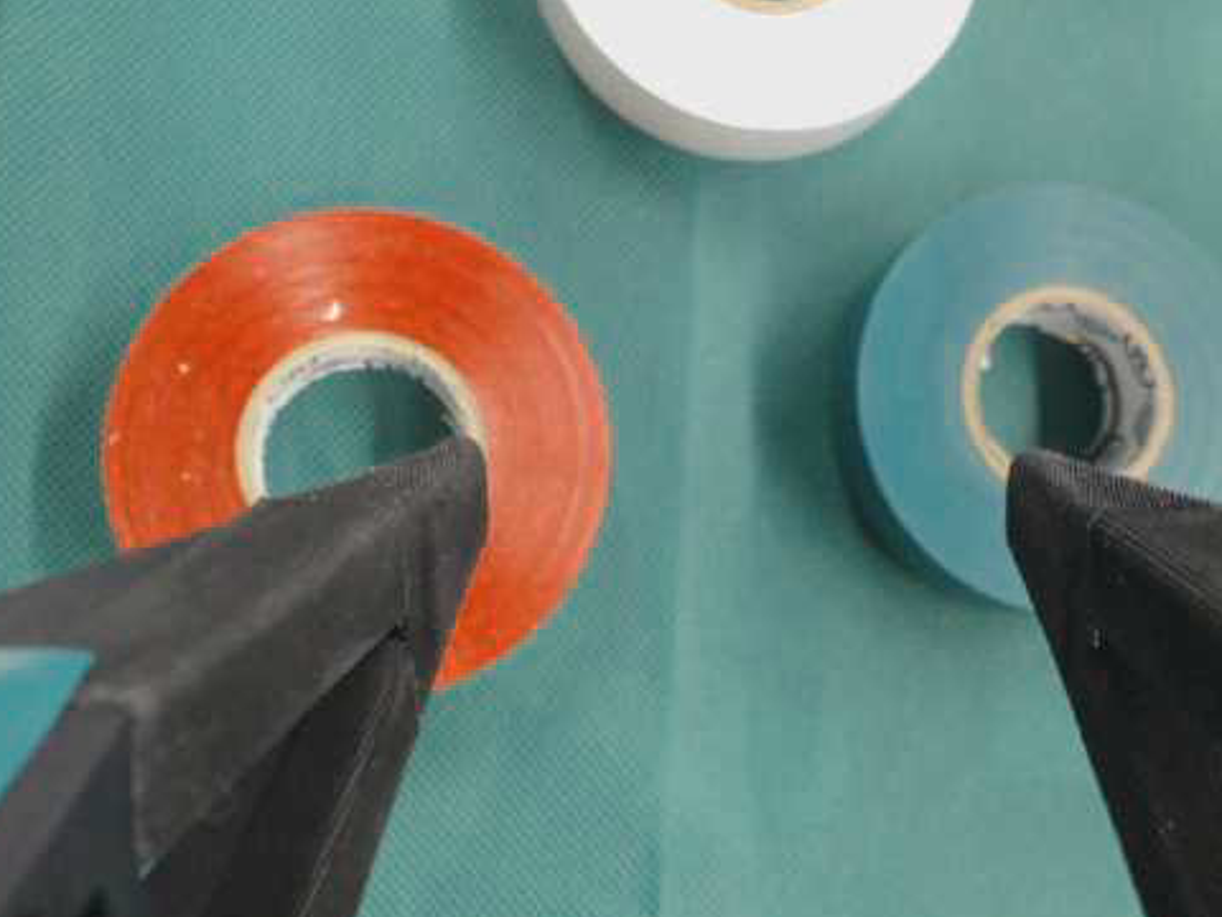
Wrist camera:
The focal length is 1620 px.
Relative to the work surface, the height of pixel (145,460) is 1.8 cm.
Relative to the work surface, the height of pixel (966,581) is 1.9 cm.
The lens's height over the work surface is 26.6 cm.
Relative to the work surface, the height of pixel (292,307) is 1.7 cm.
